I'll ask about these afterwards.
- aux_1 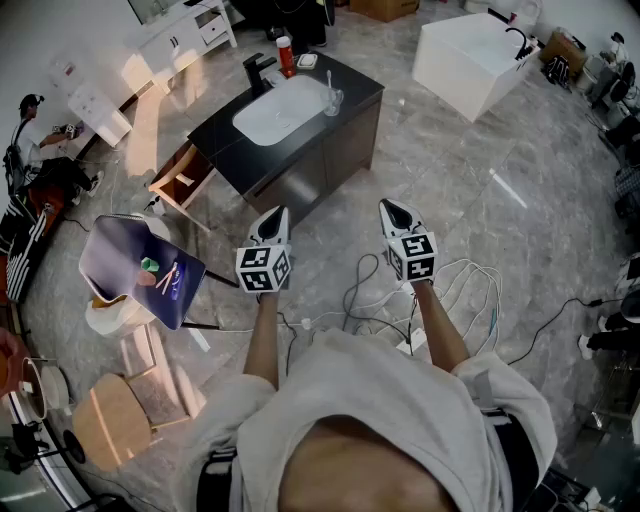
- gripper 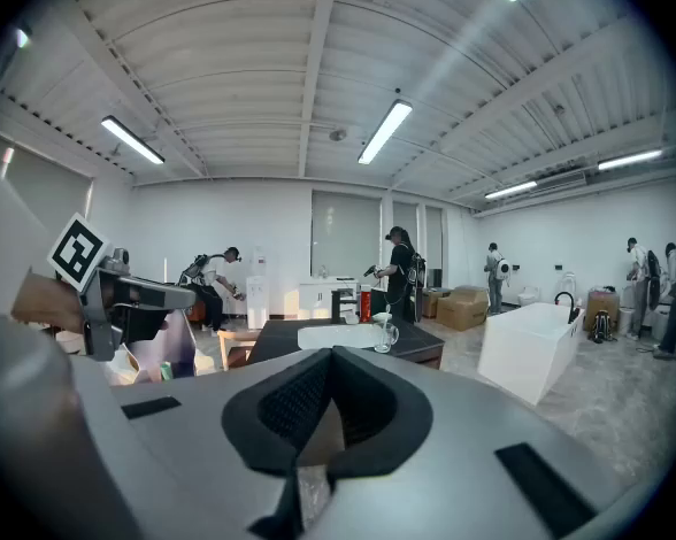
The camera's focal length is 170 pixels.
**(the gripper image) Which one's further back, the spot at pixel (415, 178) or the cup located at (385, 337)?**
the spot at pixel (415, 178)

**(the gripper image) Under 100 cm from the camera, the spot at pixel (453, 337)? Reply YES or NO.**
NO

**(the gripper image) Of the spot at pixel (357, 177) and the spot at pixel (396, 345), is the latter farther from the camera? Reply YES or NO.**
NO

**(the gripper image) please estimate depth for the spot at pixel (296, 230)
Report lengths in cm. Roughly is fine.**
316 cm

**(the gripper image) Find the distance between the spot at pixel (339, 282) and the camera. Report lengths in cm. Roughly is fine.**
293 cm

